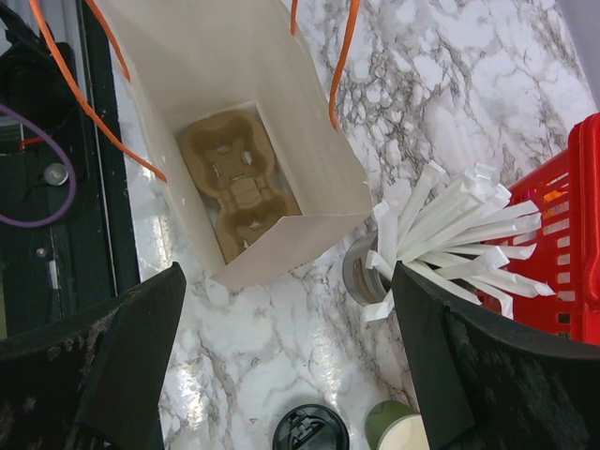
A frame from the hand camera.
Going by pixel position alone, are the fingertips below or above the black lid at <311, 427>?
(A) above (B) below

(A)

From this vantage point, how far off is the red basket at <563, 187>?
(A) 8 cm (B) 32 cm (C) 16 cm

(B)

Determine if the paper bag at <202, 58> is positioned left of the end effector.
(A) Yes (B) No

(A)

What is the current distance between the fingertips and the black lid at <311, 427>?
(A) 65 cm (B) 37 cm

(B)

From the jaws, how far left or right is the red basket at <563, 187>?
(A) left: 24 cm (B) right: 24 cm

(B)

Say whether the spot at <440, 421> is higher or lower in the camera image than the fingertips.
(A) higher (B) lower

(B)

